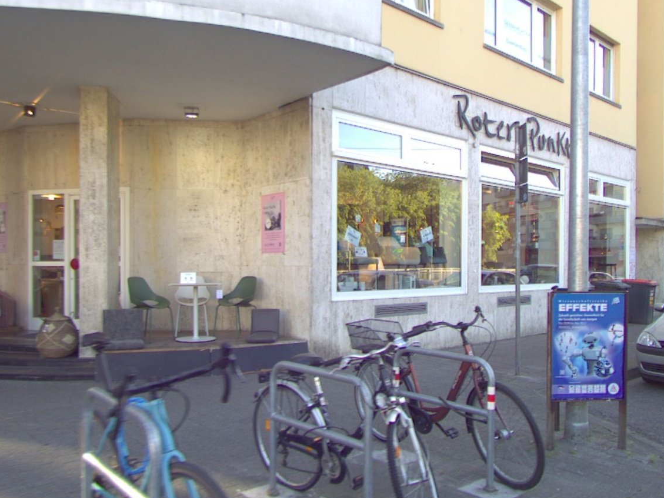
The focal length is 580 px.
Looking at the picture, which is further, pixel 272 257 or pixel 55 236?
pixel 55 236

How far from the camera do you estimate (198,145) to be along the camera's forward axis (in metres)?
9.08

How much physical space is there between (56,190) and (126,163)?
1315 mm

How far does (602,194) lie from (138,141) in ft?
34.6

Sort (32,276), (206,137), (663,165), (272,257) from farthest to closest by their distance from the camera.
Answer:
(663,165) > (32,276) > (206,137) > (272,257)

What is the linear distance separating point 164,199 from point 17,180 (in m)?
2.66

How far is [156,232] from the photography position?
897 centimetres

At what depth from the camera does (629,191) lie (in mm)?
15170

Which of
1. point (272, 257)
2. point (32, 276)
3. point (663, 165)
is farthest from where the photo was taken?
point (663, 165)

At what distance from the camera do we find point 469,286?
1033 cm

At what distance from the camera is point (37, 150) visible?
9313mm

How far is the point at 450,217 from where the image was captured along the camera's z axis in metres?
10.6

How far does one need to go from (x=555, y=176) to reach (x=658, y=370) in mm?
6187

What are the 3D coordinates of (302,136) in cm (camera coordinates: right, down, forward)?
(-42, -148, 800)

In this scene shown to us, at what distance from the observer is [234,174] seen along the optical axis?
9146 mm

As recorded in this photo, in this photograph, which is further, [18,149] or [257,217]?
[18,149]

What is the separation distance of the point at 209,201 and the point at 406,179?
9801mm

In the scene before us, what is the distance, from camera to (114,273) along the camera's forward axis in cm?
773

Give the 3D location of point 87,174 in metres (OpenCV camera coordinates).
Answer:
(-3.12, -0.91, 7.34)

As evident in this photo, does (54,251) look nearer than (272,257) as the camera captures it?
No

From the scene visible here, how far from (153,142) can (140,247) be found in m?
1.57

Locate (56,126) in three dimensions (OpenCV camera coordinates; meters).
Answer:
(-4.42, -1.89, 9.25)

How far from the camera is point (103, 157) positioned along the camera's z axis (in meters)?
7.36
